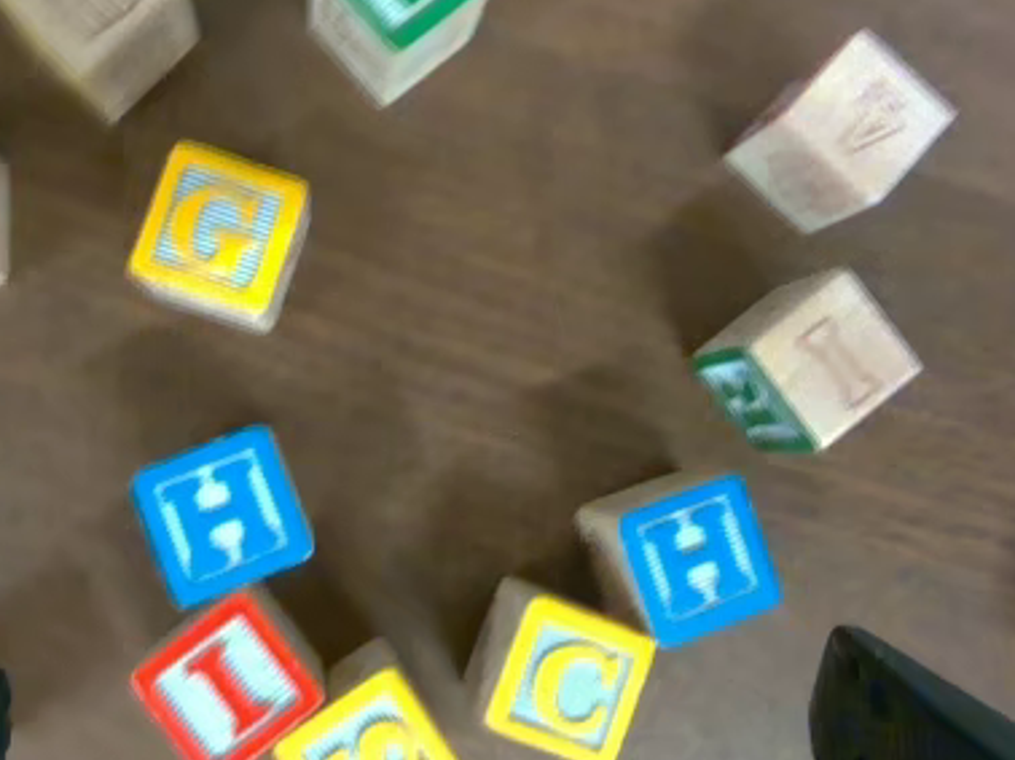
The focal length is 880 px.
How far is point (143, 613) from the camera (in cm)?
21.1
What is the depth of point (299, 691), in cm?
18.2
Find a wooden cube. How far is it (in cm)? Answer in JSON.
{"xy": [855, 122], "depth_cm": 20.2}
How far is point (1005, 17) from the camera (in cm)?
24.2
